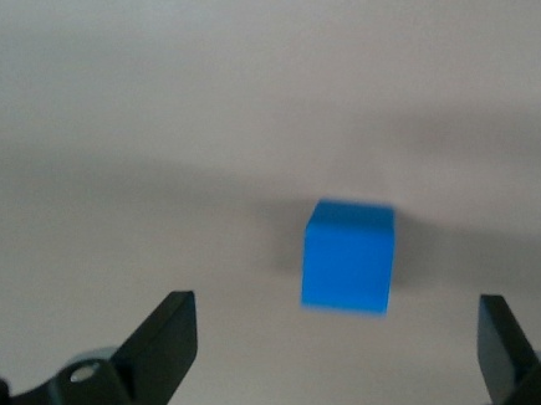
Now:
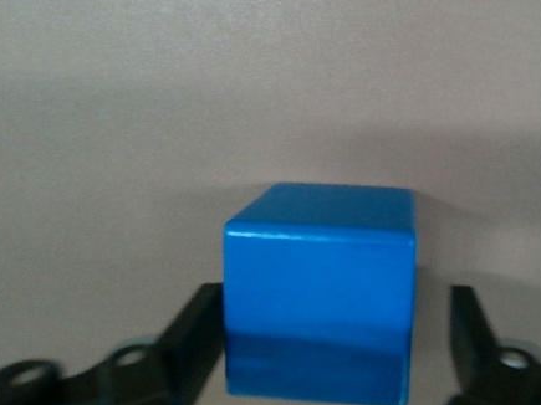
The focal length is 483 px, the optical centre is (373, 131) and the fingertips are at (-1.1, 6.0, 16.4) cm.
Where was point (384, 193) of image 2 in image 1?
[380, 209]
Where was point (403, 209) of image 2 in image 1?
[389, 218]
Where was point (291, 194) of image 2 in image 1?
[331, 206]
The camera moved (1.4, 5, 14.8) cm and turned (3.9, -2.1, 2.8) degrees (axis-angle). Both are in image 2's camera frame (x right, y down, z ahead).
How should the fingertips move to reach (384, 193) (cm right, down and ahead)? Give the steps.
In image 1: (380, 209)
Lens distortion: small
With the camera's turn undone = (380, 209) rotated by (-3.9, 2.1, -2.8) degrees = (403, 242)
Parallax in y = 242 - 193 = 49 px
Pixels from centre = 242 - 131 = 111 px
Depth = (focal length * move down - pixels from centre * move ahead) / parallax = (483 * 5 - 111 * 14.8) / 49 = (2415 - 1642.8) / 49 = 772.2 / 49 = 15.8 cm
Right of the camera = (x - centre x) * depth / focal length = (384 - 373) * 15.8 / 483 = 0.4 cm
Down from the camera = (y - centre y) * depth / focal length = (193 - 131) * 15.8 / 483 = 2.0 cm
From the fingertips = (right, down, depth) - fingertips = (0.4, 2.0, 15.8) - (-1.1, 6.0, 16.4) = (1.5, -4.0, -0.6) cm
Between the fingers? no
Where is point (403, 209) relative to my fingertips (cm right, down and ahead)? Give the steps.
In image 1: (389, 218)
Lens distortion: small
With the camera's turn undone = (389, 218) rotated by (-3.9, 2.1, -2.8) degrees = (412, 251)
Parallax in y = 251 - 209 = 42 px
Pixels from centre = 251 - 131 = 120 px
Depth = (focal length * move down - pixels from centre * move ahead) / parallax = (483 * 5 - 120 * 14.8) / 42 = (2415 - 1776) / 42 = 639 / 42 = 15.2 cm
Right of the camera = (x - centre x) * depth / focal length = (403 - 373) * 15.2 / 483 = 0.9 cm
Down from the camera = (y - centre y) * depth / focal length = (209 - 131) * 15.2 / 483 = 2.5 cm
From the fingertips = (right, down, depth) - fingertips = (0.9, 2.5, 15.2) - (-1.1, 6.0, 16.4) = (2.0, -3.5, -1.2) cm
Between the fingers? no
